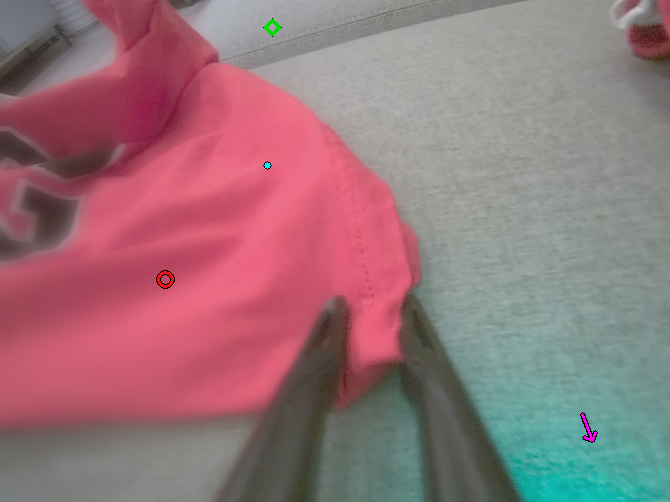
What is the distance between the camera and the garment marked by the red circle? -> 12.9 centimeters.
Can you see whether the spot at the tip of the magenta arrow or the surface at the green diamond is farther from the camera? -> The surface at the green diamond.
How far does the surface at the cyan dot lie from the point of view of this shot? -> 14.5 centimeters.
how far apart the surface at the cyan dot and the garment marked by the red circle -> 5.8 centimeters.
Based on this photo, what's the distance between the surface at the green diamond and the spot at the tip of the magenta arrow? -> 48.4 centimeters.
